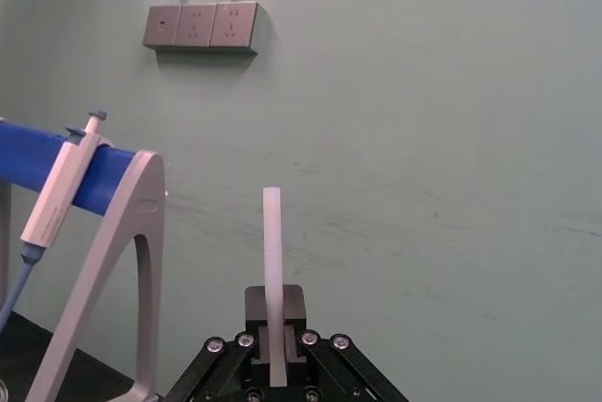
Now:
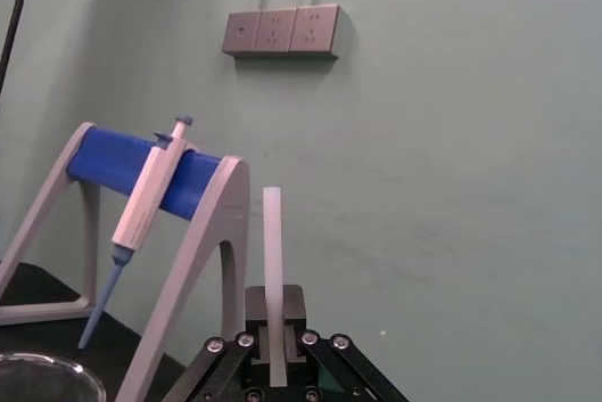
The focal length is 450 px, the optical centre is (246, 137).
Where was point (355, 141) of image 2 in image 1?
[273, 135]
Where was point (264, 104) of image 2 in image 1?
[185, 98]
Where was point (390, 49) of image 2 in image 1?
[306, 47]
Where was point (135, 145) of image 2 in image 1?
[48, 140]
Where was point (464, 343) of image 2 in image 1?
[370, 321]
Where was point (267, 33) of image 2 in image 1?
[188, 27]
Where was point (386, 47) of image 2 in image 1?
[301, 44]
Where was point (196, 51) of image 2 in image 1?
[116, 44]
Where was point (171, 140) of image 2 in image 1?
[83, 135]
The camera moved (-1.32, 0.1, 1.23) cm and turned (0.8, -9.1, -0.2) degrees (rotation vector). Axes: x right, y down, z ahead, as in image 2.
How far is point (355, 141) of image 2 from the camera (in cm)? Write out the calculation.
In image 1: (273, 135)
Lens distortion: small
With the camera's turn undone = (273, 135) rotated by (-0.8, 9.1, 0.2) degrees = (346, 142)
Shift in x = 346 - 355 = -9 px, too small to triangulate
Estimated depth ≈ 76.3 cm
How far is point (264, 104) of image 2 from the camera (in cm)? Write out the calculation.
In image 1: (185, 98)
Lens distortion: small
With the camera's turn undone = (185, 98) rotated by (-0.8, 9.1, 0.2) degrees = (257, 105)
Shift in x = 257 - 264 = -7 px, too small to triangulate
Estimated depth ≈ 90.0 cm
